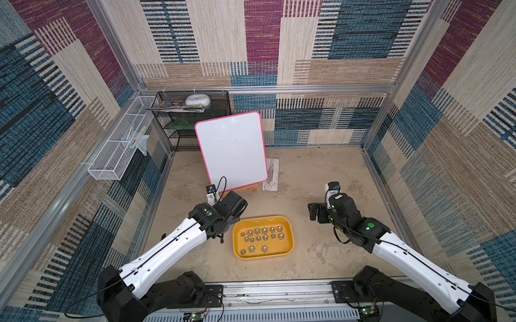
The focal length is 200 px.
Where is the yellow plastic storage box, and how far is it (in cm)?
(265, 237), 87.8 cm
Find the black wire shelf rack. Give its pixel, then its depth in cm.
(178, 112), 81.6 cm
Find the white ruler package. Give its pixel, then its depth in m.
(271, 183), 1.056 m
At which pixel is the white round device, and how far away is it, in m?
(201, 100), 0.901 m
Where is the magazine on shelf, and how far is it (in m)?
(167, 106), 0.925 m
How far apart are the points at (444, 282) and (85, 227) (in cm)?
98.5
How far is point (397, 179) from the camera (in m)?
0.99
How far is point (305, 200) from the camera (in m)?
1.00
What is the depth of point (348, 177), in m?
1.09
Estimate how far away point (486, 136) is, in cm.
59.6
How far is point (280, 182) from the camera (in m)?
1.07
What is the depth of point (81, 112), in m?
0.65
